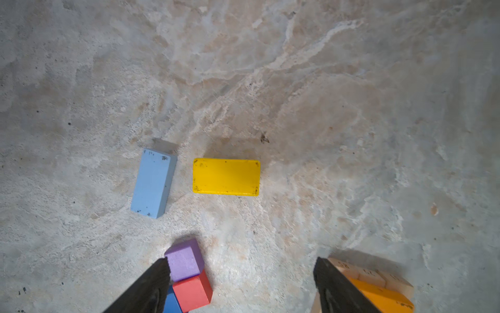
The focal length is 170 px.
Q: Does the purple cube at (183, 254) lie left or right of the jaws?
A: left
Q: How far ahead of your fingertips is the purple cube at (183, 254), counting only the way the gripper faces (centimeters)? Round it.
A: approximately 6 centimeters
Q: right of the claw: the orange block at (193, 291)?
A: nope
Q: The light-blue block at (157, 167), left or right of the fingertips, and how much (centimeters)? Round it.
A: left by 8 centimeters
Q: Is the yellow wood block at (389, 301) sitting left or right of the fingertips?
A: right
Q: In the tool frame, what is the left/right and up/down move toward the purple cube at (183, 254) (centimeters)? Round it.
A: left by 6 centimeters; down by 6 centimeters
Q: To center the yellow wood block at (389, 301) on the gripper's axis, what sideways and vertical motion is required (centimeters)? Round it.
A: right by 13 centimeters; down by 8 centimeters
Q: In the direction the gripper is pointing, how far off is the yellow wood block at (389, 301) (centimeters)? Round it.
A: approximately 2 centimeters
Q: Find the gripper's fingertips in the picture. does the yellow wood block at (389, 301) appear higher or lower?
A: lower
